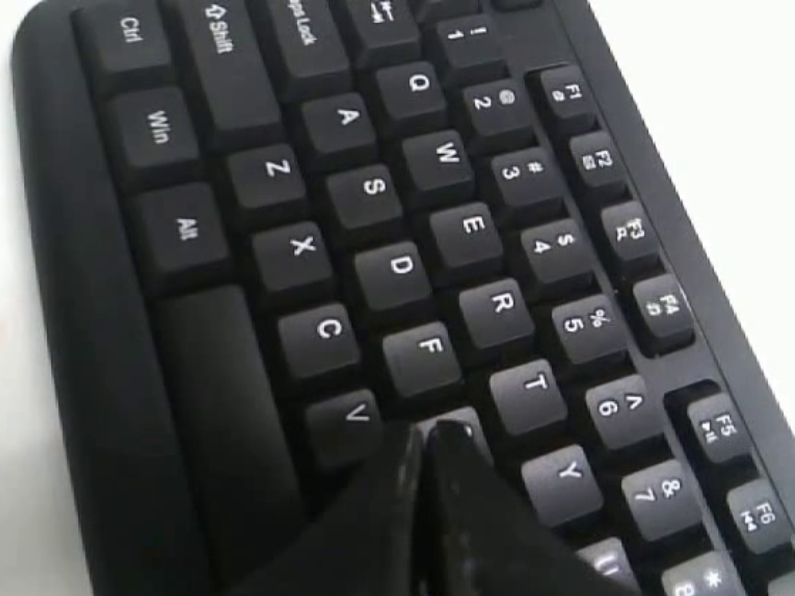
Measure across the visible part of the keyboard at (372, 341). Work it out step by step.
Physical size: about 15.2 cm
Edge pixels: (49, 341), (745, 341)
Size in the image = 745 - 49 = 696 px
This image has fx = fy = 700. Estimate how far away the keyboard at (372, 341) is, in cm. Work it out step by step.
Depth = focal length * physical size / size in the image = 700 * 15.2 / 696 = 15.3 cm
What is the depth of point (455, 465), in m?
0.10
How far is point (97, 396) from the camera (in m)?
0.14
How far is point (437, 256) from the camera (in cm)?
15.3
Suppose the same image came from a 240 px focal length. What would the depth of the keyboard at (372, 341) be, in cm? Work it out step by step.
Depth = focal length * physical size / size in the image = 240 * 15.2 / 696 = 5.2 cm
